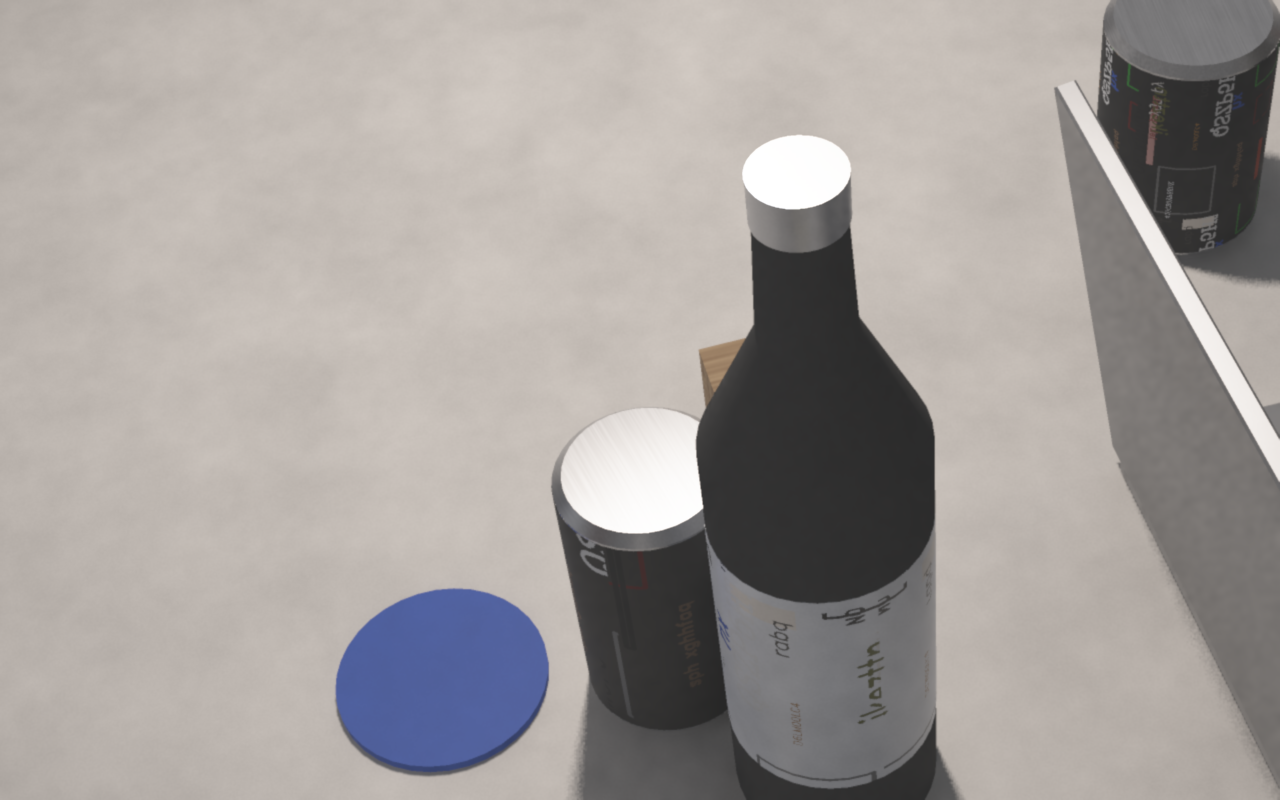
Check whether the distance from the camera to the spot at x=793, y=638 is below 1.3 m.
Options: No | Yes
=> Yes
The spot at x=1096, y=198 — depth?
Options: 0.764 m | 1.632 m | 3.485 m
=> 0.764 m
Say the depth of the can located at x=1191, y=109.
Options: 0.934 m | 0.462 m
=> 0.934 m
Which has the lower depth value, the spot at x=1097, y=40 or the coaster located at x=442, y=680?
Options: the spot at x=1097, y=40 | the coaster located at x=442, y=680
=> the coaster located at x=442, y=680
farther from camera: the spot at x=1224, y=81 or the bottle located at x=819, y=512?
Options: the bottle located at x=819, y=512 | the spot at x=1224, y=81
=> the spot at x=1224, y=81
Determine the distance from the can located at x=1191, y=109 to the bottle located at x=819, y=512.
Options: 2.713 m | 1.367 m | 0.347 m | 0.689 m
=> 0.347 m
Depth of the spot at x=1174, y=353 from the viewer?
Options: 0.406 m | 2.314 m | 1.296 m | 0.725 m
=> 0.725 m
